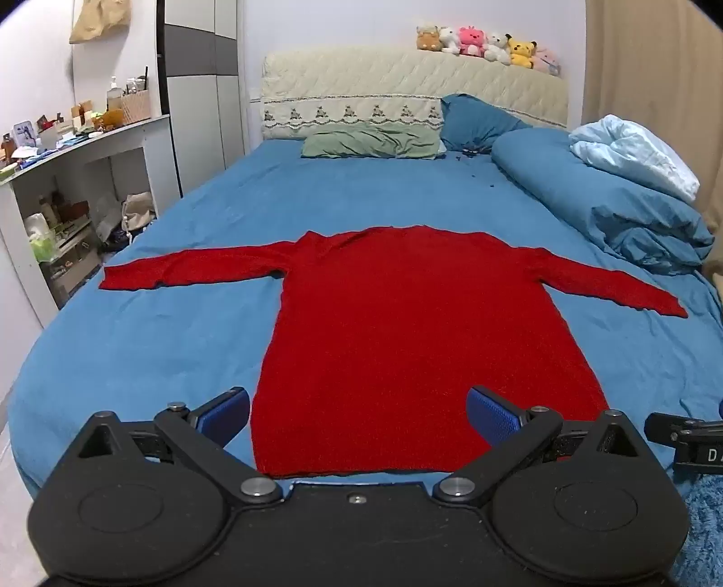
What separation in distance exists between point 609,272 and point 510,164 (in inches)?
28.67

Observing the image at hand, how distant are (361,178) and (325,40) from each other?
1189 mm

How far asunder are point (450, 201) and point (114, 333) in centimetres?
90.5

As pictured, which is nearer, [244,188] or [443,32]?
[244,188]

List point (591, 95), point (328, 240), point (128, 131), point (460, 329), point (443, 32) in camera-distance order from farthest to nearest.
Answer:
point (443, 32) → point (591, 95) → point (128, 131) → point (328, 240) → point (460, 329)

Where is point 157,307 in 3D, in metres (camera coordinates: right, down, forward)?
(-0.350, -0.013, 0.511)

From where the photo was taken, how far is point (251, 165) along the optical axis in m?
1.235

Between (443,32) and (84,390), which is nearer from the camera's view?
(84,390)

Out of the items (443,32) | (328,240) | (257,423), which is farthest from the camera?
(443,32)

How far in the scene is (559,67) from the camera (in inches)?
52.79

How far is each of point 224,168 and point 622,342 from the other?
1.850 metres

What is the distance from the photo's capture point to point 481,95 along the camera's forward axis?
1.496 meters

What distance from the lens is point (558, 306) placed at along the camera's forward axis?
529 mm

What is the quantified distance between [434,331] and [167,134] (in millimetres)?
1245

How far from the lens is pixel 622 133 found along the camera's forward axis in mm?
632

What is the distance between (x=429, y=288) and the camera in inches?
22.06

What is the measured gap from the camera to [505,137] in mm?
1208

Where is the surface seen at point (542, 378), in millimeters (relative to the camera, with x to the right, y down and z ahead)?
(249, 86, 403)

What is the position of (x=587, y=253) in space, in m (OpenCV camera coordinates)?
(0.555, -0.148, 0.672)

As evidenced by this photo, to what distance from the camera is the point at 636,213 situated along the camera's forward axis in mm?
612

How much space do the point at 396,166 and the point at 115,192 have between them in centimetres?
120.2

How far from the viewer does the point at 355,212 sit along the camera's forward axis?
32.84 inches

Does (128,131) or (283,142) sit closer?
(128,131)
